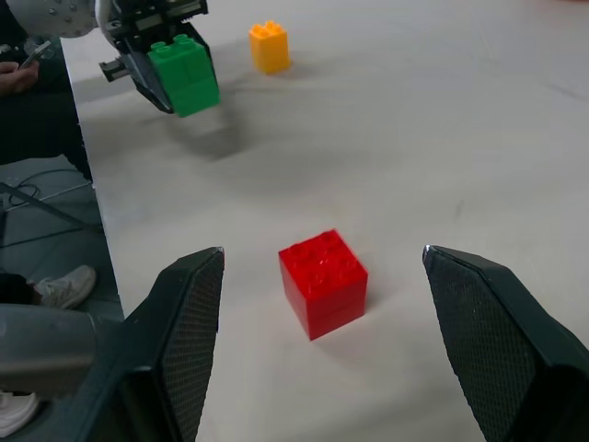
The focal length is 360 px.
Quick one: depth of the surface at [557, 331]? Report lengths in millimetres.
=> About 62mm from the camera.
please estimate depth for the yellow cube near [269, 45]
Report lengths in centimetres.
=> Approximately 36.3cm.
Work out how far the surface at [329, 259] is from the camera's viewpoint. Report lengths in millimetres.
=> It's 162mm away.
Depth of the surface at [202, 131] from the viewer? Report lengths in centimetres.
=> Depth: 31.3cm.
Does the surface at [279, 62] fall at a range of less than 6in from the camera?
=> No
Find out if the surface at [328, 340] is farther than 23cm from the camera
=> No
